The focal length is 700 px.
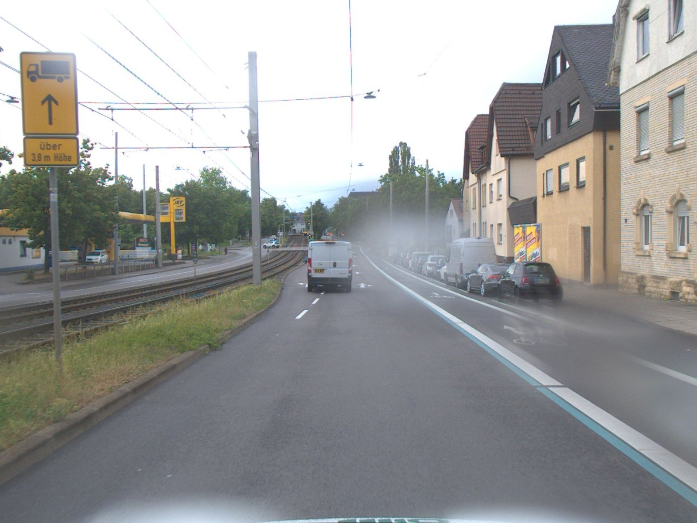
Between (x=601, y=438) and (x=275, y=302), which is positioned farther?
(x=275, y=302)

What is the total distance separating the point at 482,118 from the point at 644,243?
40.8m

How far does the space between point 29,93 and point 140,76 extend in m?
1.23

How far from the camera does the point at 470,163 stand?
63.2 metres

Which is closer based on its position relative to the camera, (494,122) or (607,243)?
(607,243)

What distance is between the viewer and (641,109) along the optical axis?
25.6m

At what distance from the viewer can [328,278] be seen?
3096 cm

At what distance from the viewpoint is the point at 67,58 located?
317 inches

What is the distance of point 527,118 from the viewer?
168 ft

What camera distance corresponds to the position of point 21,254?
193 ft

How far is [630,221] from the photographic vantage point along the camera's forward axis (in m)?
26.9

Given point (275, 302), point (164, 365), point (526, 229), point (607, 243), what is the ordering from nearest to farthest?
1. point (164, 365)
2. point (275, 302)
3. point (607, 243)
4. point (526, 229)

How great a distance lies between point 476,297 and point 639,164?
8.03m

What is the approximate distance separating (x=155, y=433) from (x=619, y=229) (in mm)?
28492

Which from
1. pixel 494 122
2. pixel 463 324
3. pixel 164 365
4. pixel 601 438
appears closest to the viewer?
pixel 601 438

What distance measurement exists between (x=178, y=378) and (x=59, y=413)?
2.82 meters

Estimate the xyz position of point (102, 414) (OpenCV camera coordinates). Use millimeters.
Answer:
(-2284, 1355, 6575)

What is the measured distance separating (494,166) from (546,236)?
15899 millimetres

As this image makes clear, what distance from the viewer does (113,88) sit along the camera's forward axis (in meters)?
8.15

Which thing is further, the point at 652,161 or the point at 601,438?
the point at 652,161

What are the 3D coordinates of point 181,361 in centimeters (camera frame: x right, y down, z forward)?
(-229, 132, 973)

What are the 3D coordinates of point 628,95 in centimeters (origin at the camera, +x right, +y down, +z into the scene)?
(1078, -609, 2689)

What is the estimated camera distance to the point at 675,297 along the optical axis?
2317 centimetres
